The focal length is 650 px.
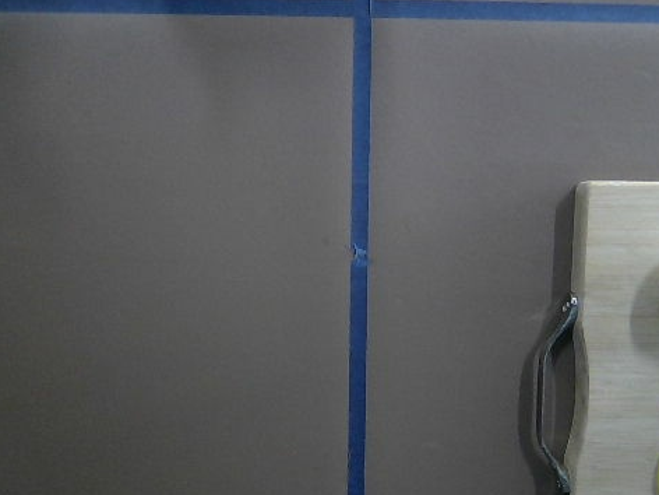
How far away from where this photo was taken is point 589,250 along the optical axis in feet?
1.168

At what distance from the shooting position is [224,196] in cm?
36.8

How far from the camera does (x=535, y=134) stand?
365 mm

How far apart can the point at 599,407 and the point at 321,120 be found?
22.4 centimetres

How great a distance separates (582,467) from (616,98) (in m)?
0.208

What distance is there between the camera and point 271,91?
36.5 cm

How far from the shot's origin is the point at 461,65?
0.364 metres

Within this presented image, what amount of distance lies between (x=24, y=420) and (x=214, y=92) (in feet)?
0.710

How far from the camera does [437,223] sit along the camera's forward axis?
0.368 meters

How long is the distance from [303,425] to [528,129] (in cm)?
21.1

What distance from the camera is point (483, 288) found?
36.9 cm

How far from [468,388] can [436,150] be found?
137 millimetres

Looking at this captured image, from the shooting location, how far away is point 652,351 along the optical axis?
1.167 ft

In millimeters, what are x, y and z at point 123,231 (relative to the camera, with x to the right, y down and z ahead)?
(-116, -9, 369)

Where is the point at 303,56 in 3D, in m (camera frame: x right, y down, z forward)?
(-0.014, -0.105, 0.364)

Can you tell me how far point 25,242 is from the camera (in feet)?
1.212

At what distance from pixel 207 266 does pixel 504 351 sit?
0.177 m

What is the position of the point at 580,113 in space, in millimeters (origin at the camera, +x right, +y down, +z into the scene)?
(140, -74, 364)
